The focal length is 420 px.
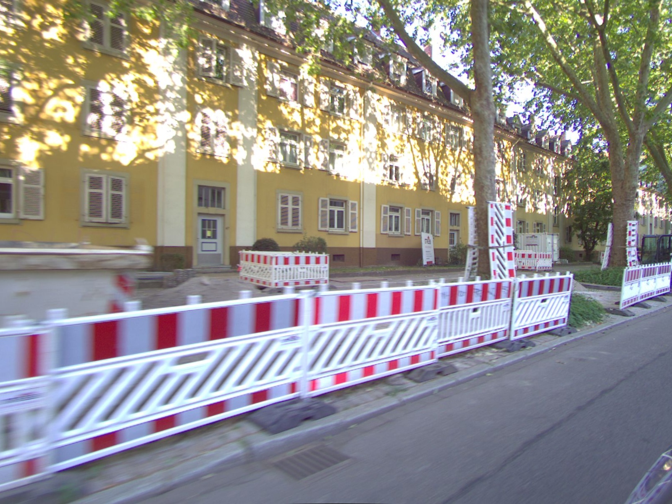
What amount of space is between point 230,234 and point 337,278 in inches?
198

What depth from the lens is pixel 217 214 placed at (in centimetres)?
1755

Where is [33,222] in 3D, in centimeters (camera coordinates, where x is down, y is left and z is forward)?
(-90, 966, 1342)

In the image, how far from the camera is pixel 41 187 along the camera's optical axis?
1350cm

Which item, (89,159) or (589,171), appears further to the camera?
(589,171)

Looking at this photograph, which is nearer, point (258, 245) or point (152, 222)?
point (152, 222)

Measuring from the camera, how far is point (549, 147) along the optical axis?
37.2 metres

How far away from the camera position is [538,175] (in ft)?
122

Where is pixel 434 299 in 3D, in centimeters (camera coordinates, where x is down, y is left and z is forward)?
(56, -121, 513)

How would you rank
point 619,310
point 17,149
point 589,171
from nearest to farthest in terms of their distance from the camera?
point 619,310 < point 17,149 < point 589,171

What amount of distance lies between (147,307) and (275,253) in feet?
32.3

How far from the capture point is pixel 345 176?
861 inches

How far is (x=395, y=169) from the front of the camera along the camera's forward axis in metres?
27.4

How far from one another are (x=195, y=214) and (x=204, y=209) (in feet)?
1.34

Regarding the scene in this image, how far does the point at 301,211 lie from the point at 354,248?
384 centimetres

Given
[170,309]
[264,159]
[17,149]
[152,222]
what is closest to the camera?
[170,309]

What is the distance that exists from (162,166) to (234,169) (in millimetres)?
2940

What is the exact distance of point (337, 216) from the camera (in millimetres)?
26012

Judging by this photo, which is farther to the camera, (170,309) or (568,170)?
(568,170)

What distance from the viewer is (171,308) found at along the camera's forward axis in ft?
15.9

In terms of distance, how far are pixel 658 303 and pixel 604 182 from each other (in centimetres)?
2959

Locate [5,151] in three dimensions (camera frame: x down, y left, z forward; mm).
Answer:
(-2992, 10207, 12966)

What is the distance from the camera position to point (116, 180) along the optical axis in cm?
1480
